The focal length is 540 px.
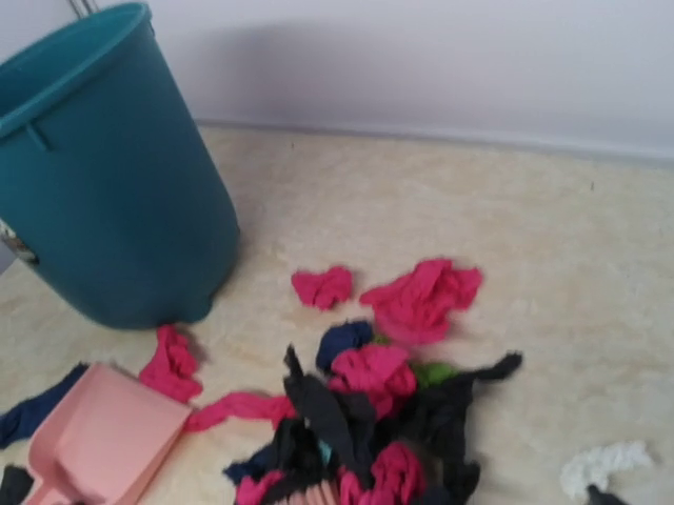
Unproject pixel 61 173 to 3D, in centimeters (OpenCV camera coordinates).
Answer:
(-20.1, -6.0, 37.3)

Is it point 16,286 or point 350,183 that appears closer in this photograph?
point 350,183

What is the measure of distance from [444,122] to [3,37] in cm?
67.3

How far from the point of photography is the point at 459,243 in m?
0.497

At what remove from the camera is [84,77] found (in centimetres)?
34.8

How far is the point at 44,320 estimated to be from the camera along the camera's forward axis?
62.1cm

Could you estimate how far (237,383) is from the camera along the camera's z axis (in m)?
0.462

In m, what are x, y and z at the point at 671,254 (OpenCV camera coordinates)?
(0.289, 0.001, 0.411)

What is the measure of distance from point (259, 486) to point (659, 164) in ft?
1.565

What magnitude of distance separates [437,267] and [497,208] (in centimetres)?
11.0

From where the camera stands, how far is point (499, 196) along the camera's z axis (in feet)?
1.720

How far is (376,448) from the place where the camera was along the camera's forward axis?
32.8cm

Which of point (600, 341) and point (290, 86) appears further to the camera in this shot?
point (290, 86)

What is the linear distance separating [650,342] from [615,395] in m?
0.054

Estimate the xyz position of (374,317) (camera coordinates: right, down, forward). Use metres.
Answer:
(0.037, 0.056, 0.464)

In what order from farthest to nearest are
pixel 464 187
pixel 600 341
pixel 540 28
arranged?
1. pixel 464 187
2. pixel 540 28
3. pixel 600 341

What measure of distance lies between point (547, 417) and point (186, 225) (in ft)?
1.104

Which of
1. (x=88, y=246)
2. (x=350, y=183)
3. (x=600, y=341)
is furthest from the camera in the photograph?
(x=350, y=183)

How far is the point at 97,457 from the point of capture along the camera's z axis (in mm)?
449

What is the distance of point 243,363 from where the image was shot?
0.476 meters

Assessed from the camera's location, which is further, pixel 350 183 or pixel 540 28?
pixel 350 183

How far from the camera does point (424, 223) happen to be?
1.737 ft

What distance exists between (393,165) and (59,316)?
1.458ft
